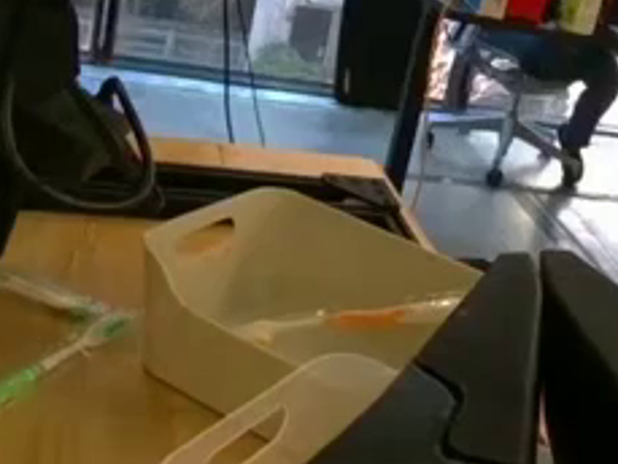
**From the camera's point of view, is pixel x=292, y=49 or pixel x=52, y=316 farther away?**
pixel x=292, y=49

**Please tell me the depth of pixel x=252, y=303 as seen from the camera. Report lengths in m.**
0.6 metres

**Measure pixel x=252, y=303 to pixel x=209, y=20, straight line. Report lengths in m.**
3.2 metres

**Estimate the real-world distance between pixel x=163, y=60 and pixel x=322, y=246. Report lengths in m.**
3.2 metres

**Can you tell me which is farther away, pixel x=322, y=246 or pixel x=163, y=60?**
pixel x=163, y=60

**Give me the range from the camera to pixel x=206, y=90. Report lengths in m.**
3.6 metres

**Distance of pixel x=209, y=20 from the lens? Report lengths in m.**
3.7 metres

